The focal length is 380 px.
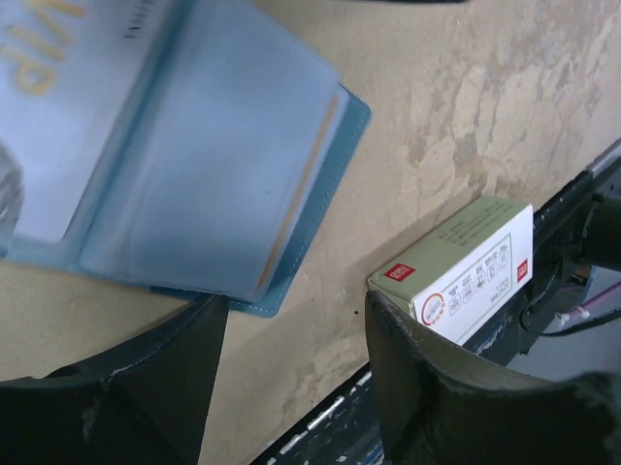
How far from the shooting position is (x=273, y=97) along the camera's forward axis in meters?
0.136

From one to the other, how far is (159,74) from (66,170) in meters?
0.039

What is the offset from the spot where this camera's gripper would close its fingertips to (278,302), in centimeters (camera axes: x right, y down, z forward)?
(-0.8, 0.6, 2.3)

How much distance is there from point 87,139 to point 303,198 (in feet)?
0.264

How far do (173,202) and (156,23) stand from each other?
5.3 centimetres

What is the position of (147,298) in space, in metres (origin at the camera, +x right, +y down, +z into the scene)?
(-0.061, 0.023, 0.137)

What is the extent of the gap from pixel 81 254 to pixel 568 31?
13.12 inches

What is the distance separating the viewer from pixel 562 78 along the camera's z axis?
0.919 feet

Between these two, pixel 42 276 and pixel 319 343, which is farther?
pixel 319 343

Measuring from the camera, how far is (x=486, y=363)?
0.259 feet

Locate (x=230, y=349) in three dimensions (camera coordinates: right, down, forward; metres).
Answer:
(-0.037, 0.049, 0.164)

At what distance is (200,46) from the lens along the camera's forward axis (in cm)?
11.7

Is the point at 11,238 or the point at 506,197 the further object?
the point at 506,197

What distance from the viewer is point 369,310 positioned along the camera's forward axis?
137 mm

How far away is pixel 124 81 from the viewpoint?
0.107 metres

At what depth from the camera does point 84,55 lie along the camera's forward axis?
0.101 meters

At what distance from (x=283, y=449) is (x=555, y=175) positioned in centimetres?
29.7

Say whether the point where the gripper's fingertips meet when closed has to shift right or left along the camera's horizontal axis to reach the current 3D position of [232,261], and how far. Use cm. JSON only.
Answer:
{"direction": "left", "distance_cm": 2.3}

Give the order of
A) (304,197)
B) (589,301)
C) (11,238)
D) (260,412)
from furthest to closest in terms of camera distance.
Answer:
(589,301)
(260,412)
(304,197)
(11,238)

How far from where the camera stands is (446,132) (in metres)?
0.215

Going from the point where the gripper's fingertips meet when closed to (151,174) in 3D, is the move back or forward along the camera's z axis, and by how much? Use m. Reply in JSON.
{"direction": "back", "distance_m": 0.030}

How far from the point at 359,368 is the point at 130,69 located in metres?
0.187

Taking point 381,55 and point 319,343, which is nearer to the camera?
point 381,55

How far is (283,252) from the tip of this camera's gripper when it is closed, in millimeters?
23

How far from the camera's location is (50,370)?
4.86 inches

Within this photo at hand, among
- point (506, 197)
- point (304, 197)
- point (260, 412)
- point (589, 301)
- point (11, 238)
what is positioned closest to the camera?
point (11, 238)

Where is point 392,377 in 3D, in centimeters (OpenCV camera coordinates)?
(2.1, 3.8, 10.1)
